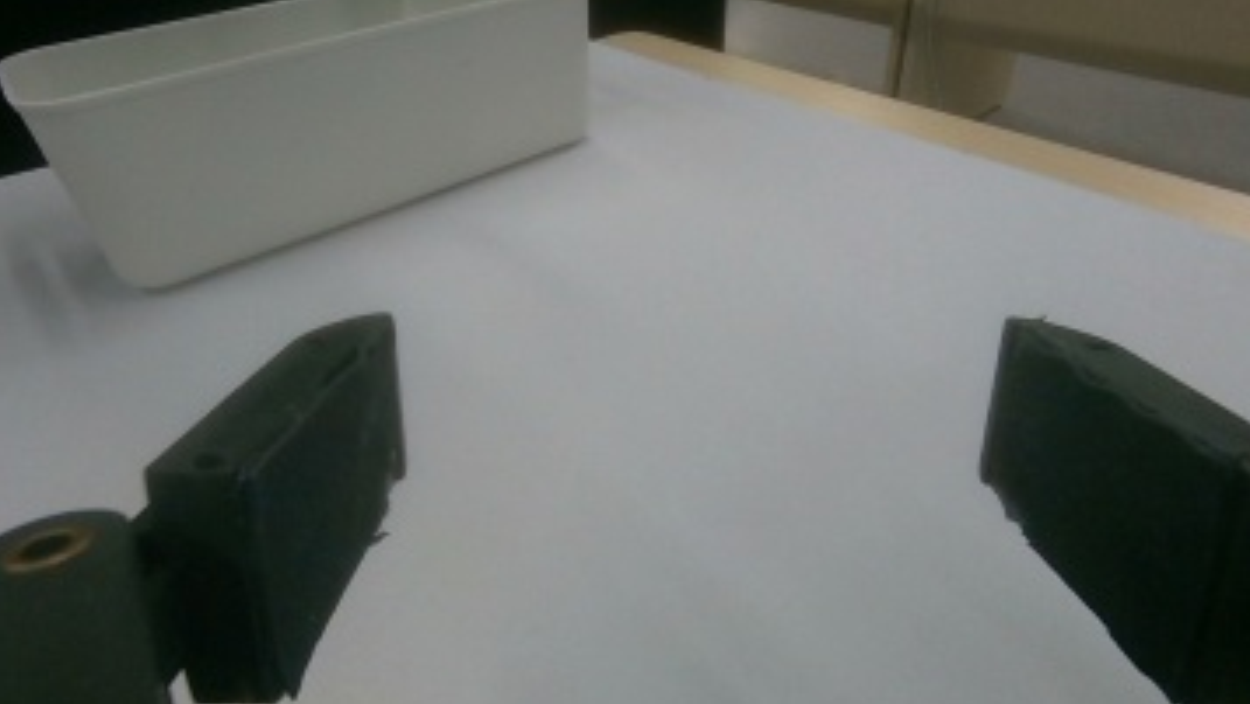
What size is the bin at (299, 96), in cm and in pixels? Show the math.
Real span ~ 25.6 cm
Opposite edges: (60, 175), (585, 70)
Span in the image = sqrt((585 - 60)**2 + (175 - 70)**2) = 535 px
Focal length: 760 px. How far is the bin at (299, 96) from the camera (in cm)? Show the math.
Depth = focal length * real span / span in the image = 760 * 25.6 / 535 = 36.4 cm
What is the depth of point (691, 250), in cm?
36.1
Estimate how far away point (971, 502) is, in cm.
23.2
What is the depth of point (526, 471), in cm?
25.3
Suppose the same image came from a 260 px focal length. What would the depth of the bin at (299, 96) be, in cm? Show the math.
Depth = focal length * real span / span in the image = 260 * 25.6 / 535 = 12.4 cm
